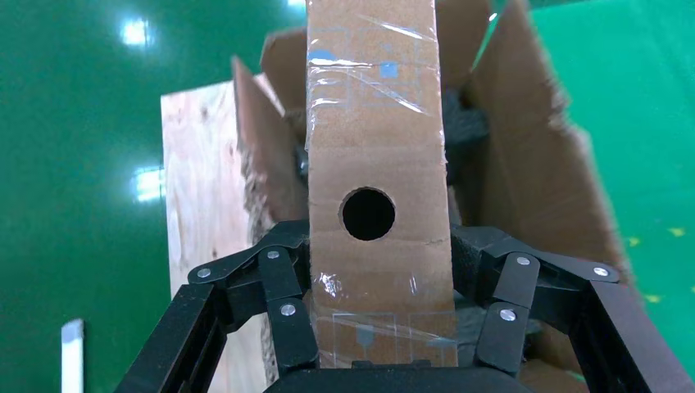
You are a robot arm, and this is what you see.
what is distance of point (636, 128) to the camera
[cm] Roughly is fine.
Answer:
49
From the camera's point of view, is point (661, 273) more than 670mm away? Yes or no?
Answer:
No
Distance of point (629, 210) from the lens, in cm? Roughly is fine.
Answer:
48
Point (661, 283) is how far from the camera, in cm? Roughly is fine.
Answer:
46
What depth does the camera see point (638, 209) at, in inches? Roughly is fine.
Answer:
19
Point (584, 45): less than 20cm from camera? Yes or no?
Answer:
No
